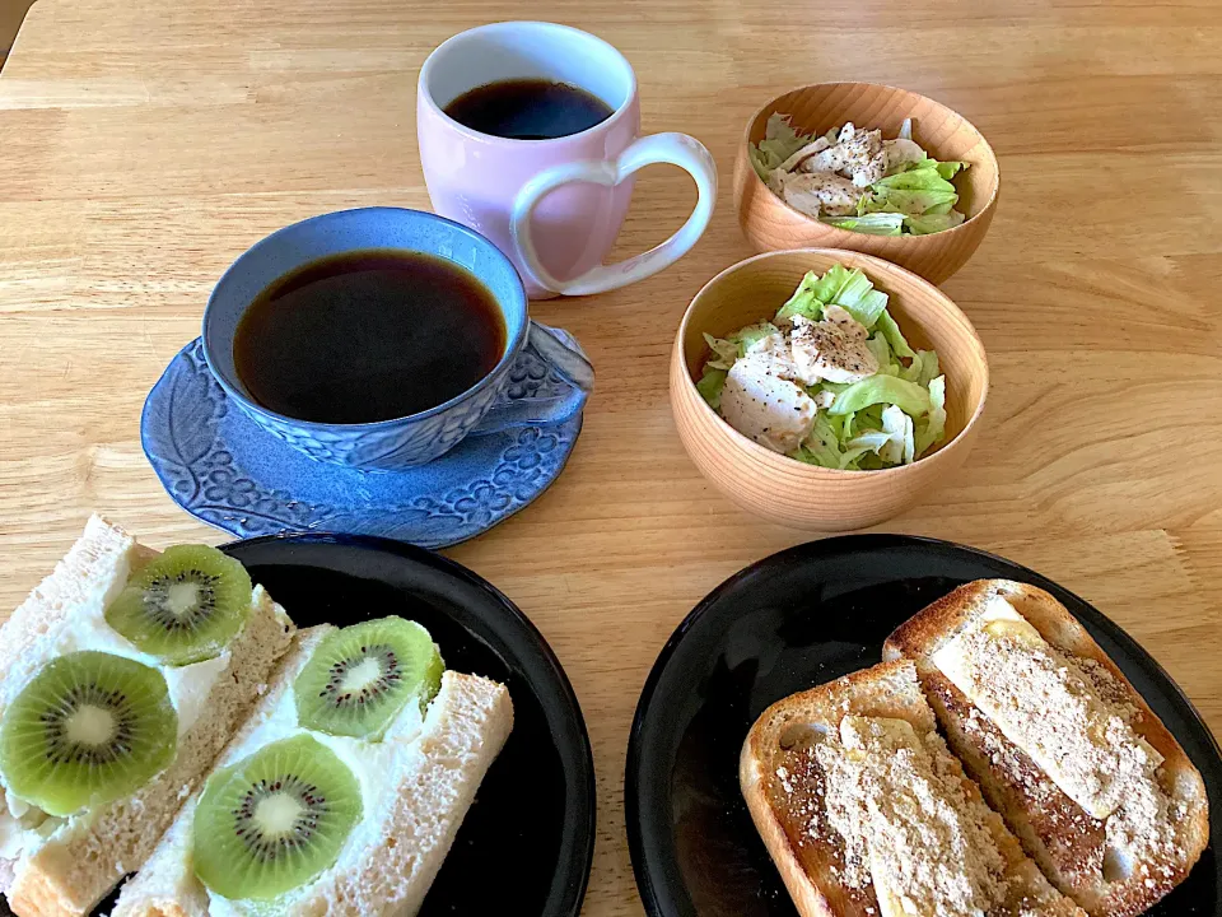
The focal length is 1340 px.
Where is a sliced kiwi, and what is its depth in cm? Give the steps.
Position in the image: (274, 819)
Endpoints: (200, 880), (343, 762)
Apparent size = √((343 - 200)² + (880 - 762)²) = 185 px
Actual size ≈ 5.1 cm
Depth = focal length · actual size / apparent size = 1340 · 5.1 / 185 = 36.9 cm
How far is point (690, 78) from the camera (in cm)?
61.0
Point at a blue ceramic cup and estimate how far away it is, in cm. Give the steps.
Position in the image: (429, 422)
Endpoints: (211, 296), (589, 387)
Apparent size = √((589 - 211)² + (387 - 296)²) = 389 px
Actual size ≈ 12.5 cm
Depth = focal length · actual size / apparent size = 1340 · 12.5 / 389 = 43.1 cm
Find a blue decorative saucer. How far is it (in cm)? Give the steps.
Position in the image: (343, 496)
Endpoints: (144, 450), (553, 476)
Apparent size = √((553 - 144)² + (476 - 450)²) = 410 px
Actual size ≈ 13.6 cm
Depth = focal length · actual size / apparent size = 1340 · 13.6 / 410 = 44.4 cm
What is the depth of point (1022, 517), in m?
0.463
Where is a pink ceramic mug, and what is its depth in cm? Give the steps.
Position in the image: (556, 172)
Endpoints: (434, 50), (666, 266)
Apparent size = √((666 - 434)² + (266 - 50)²) = 317 px
Actual size ≈ 11.1 cm
Depth = focal length · actual size / apparent size = 1340 · 11.1 / 317 = 46.9 cm
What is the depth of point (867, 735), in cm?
37.9
